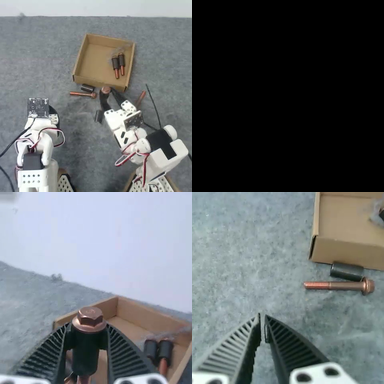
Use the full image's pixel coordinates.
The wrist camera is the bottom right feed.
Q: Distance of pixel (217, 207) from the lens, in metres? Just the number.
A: 0.260
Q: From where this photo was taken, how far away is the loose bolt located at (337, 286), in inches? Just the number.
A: 8.0
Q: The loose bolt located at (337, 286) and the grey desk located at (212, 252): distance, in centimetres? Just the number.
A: 15.9
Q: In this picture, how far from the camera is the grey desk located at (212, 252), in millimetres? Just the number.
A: 226
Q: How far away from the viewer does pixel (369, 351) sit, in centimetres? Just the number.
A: 17.6
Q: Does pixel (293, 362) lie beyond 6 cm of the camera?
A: Yes
